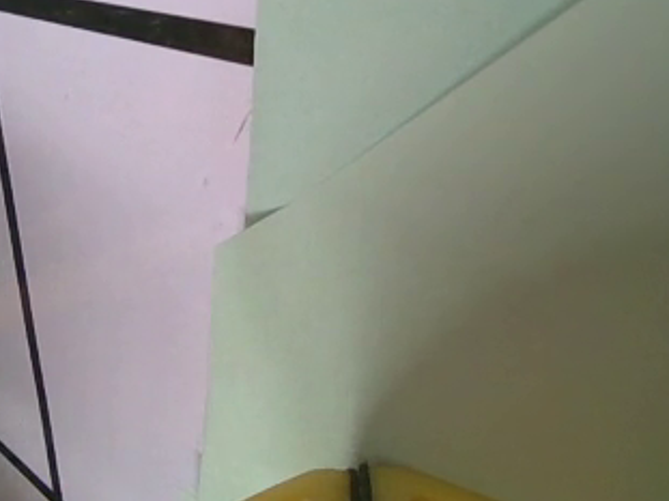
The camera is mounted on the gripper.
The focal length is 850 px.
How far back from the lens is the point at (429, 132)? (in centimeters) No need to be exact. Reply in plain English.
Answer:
From the viewpoint of this photo, the point at (429, 132) is 7 cm away.
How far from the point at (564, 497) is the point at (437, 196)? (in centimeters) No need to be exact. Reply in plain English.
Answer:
The direct distance between the point at (437, 196) and the point at (564, 497) works out to 3 cm.
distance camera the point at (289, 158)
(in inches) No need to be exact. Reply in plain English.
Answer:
The distance from the camera to the point at (289, 158) is 3 in.
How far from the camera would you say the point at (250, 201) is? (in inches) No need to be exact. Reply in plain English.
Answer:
The point at (250, 201) has a depth from the camera of 4 in.
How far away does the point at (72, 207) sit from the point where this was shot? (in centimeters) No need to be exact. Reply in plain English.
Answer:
The estimated depth of the point at (72, 207) from the camera is 13 cm.
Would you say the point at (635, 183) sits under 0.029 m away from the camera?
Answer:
no
